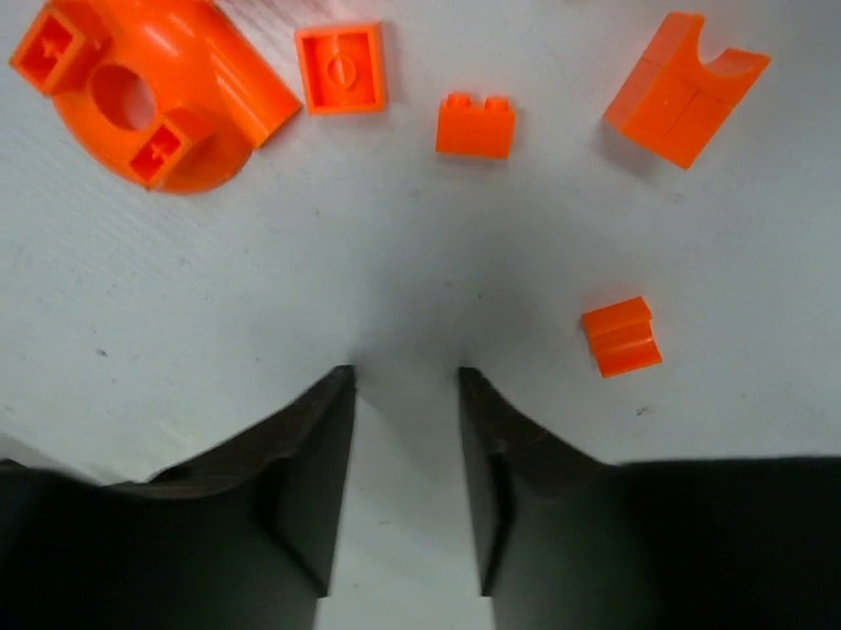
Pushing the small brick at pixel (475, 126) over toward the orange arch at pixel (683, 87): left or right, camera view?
right
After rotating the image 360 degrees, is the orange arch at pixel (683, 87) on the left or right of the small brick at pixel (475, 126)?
right
